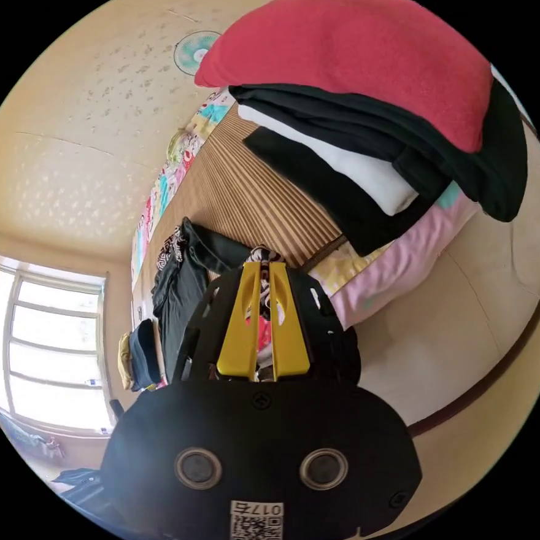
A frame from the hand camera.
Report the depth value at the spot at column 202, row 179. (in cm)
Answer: around 51.7 cm
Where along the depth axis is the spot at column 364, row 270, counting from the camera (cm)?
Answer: around 20.4 cm
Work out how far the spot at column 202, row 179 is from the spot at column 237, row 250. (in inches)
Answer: around 14.4 in
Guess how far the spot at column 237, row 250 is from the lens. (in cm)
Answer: around 33.7 cm
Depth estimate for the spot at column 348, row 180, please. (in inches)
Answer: around 7.9 in
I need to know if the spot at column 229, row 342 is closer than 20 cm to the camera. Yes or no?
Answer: yes
